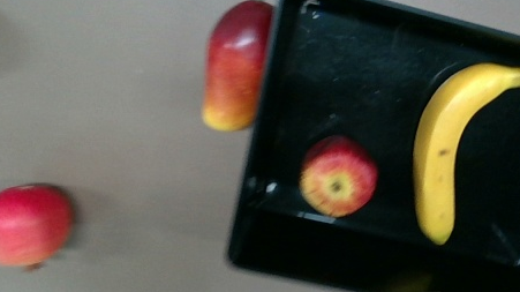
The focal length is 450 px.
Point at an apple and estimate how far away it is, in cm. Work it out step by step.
Pixel: (338, 178)
Edge pixels: (310, 205), (364, 150)
Apparent span = √((364 - 310)² + (205 - 150)²) = 77 px
Real span ≈ 7.0 cm
Distance from the camera = focal length · real span / apparent span = 450 · 7.0 / 77 = 40.9 cm
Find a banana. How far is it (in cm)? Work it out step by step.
Pixel: (453, 148)
Edge pixels: (416, 209), (498, 64)
Apparent span = √((498 - 416)² + (209 - 64)²) = 167 px
Real span ≈ 16.0 cm
Distance from the camera = focal length · real span / apparent span = 450 · 16.0 / 167 = 43.1 cm
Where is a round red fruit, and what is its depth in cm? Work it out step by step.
Pixel: (21, 224)
Edge pixels: (23, 186), (23, 267)
Apparent span = 267 - 186 = 81 px
Real span ≈ 7.7 cm
Distance from the camera = focal length · real span / apparent span = 450 · 7.7 / 81 = 42.8 cm
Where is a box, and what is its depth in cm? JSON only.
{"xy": [328, 259], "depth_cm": 41.8}
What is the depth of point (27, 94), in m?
0.43
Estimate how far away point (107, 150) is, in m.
0.45
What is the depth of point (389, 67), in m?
0.43
